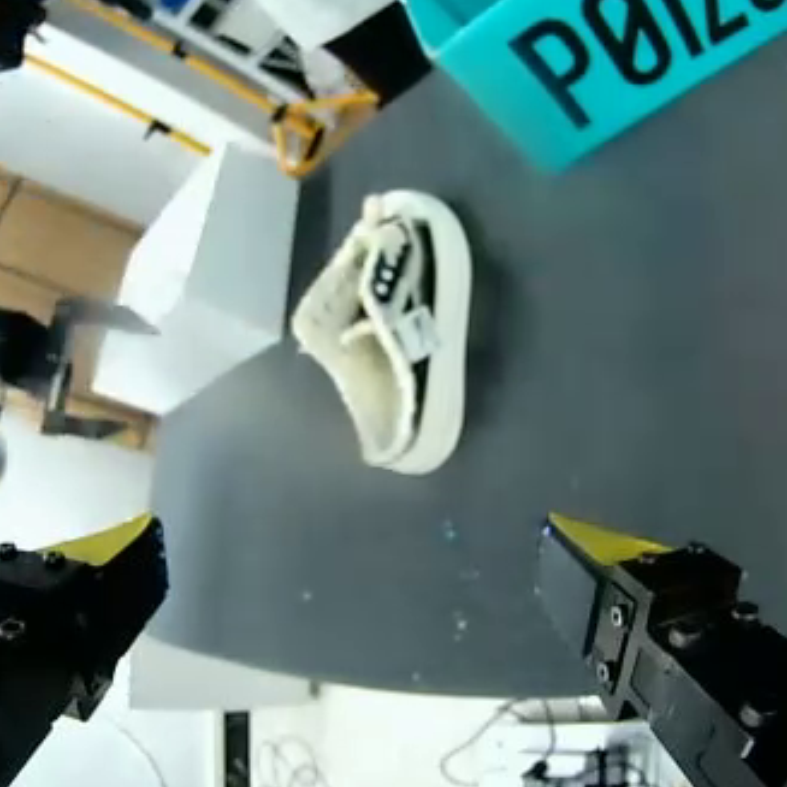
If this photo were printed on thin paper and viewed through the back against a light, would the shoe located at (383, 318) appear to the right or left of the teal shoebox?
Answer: right
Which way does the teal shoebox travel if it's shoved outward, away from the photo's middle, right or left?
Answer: right
